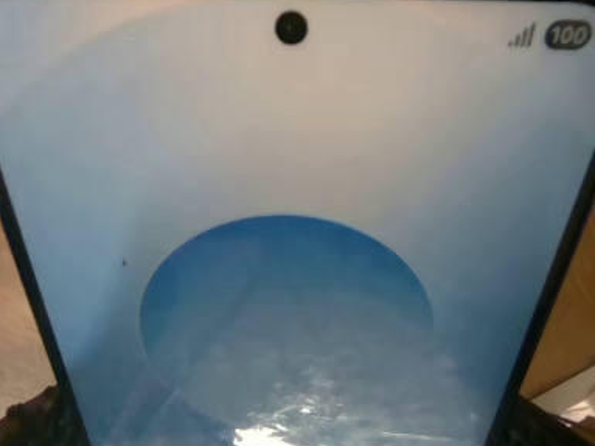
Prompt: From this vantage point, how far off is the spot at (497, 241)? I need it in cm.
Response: approx. 6.6 cm

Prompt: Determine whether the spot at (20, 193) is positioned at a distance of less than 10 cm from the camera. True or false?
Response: true

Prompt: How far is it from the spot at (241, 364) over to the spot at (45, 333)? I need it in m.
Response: approx. 0.030 m

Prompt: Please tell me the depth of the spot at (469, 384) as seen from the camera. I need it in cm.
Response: approx. 7.9 cm

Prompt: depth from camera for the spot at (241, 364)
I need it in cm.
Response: approx. 7.8 cm

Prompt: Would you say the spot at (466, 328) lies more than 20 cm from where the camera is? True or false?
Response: false

